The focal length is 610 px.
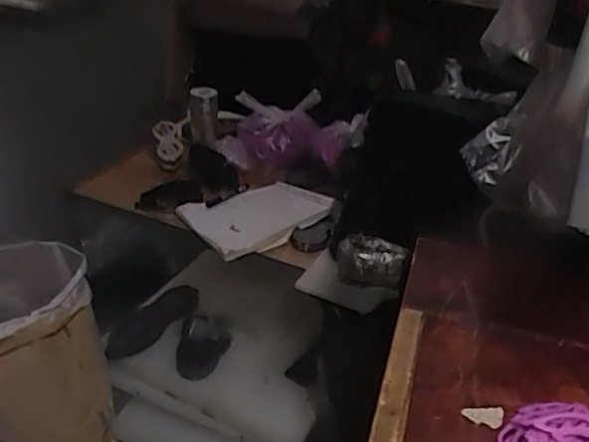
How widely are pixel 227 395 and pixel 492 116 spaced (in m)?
0.904

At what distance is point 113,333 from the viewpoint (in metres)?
1.579

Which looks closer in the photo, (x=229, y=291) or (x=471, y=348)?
(x=471, y=348)

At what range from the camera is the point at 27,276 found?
141.1 centimetres

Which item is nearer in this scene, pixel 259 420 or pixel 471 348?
pixel 471 348

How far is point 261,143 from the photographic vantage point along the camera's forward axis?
1593 millimetres

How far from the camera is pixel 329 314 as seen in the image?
49.72 inches

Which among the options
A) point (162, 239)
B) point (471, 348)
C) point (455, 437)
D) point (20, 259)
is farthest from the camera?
point (162, 239)

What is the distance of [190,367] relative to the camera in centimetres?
155.1

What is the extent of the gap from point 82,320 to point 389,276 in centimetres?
76.2

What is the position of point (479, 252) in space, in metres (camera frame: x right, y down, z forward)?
(0.349, 0.059, 1.150)

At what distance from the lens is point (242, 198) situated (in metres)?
1.437

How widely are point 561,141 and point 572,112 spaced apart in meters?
0.247

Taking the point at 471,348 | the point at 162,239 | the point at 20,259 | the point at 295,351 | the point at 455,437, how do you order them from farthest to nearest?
1. the point at 162,239
2. the point at 295,351
3. the point at 20,259
4. the point at 471,348
5. the point at 455,437

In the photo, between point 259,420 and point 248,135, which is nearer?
point 259,420

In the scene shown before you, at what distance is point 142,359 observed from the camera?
1.551 m

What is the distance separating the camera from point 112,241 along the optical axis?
2.079 metres

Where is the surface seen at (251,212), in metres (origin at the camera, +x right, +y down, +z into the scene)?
(-0.099, -0.019, 1.389)

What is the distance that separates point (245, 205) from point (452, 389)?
0.814 meters

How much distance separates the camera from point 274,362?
5.159 ft

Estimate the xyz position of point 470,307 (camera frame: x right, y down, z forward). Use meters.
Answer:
(0.237, 0.116, 0.823)

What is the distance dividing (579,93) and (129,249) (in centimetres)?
168.3

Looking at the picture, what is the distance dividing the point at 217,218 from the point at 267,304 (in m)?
0.373
